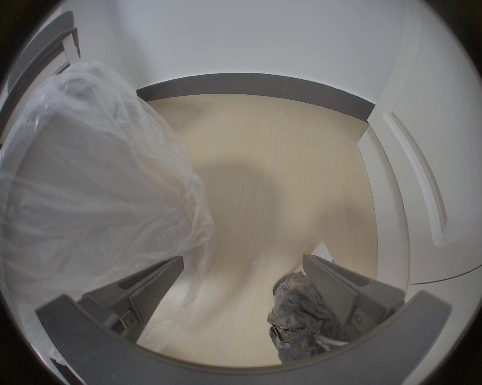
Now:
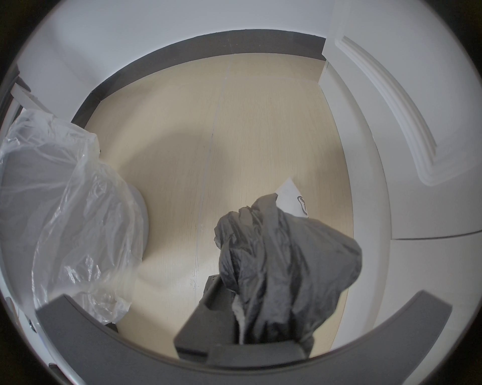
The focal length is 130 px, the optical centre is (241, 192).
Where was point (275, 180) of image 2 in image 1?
[324, 231]
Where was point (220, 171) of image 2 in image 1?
[278, 214]
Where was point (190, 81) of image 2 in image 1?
[246, 115]
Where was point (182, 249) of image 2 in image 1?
[228, 283]
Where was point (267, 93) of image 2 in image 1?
[318, 147]
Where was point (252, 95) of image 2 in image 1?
[305, 146]
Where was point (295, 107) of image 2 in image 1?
[340, 166]
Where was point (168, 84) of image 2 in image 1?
[223, 111]
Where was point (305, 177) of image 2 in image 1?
[346, 231]
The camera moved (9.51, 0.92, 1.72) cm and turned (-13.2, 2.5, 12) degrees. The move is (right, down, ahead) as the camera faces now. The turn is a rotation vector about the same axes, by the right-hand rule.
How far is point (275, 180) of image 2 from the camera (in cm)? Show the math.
Match in image 1: (324, 231)
Lens distortion: too large to triangulate
Estimated depth ~ 20.9 cm
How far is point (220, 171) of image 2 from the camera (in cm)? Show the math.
Match in image 1: (278, 214)
Lens distortion: small
With the camera's turn undone = (278, 214) rotated by (13.2, -2.5, -12) degrees = (272, 177)
Parallax in x = 272 - 220 = 52 px
Pixels from centre = 272 - 241 = 31 px
Depth = (focal length * move right - pixels from centre * move ahead) / parallax = (130 * 9.51 - 31 * 1.72) / 52 = (1236.3 - 53.32) / 52 = 1182.98 / 52 = 22.7 cm
